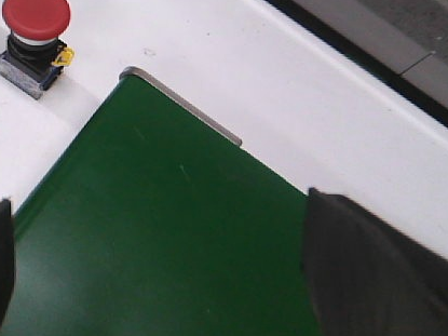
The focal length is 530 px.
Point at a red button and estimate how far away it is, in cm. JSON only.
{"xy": [36, 12], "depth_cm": 29.9}
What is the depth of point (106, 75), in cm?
38.0
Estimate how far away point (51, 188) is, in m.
0.268
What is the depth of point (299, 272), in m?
0.286
